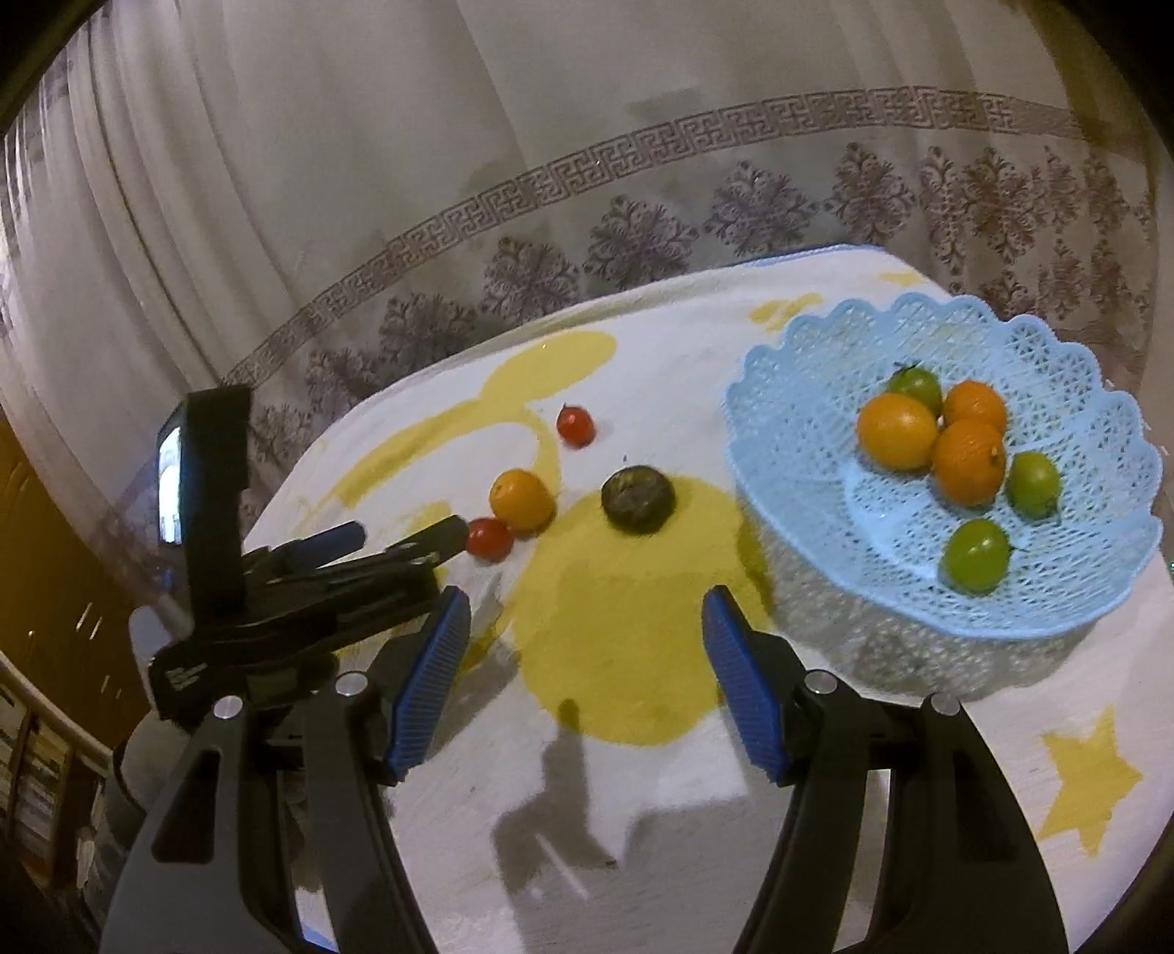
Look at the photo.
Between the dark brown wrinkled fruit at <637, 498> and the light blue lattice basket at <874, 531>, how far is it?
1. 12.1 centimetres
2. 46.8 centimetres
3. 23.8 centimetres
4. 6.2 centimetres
1
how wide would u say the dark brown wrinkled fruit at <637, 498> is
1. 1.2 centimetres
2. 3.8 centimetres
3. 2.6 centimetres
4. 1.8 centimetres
2
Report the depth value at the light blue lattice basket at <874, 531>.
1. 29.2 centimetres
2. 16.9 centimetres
2
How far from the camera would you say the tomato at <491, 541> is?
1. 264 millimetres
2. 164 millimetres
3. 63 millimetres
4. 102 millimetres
1
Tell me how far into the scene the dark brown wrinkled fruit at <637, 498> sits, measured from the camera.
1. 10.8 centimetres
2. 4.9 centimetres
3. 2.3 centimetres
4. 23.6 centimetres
4
